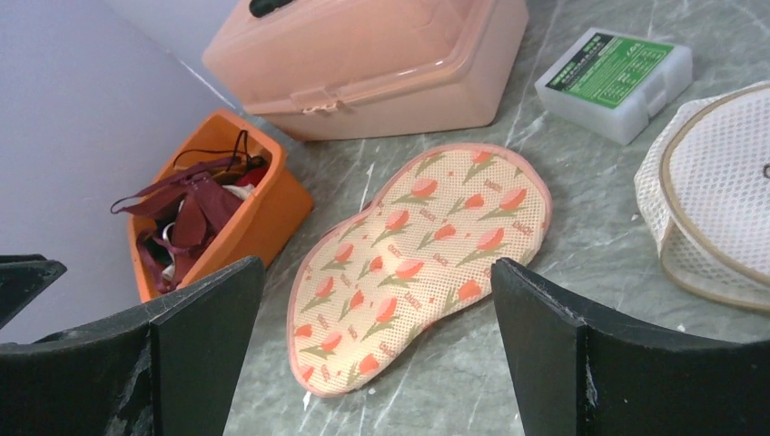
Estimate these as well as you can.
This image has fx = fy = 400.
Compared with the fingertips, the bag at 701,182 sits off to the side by 22.2 cm to the right.
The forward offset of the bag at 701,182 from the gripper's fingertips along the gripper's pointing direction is 11.3 cm.
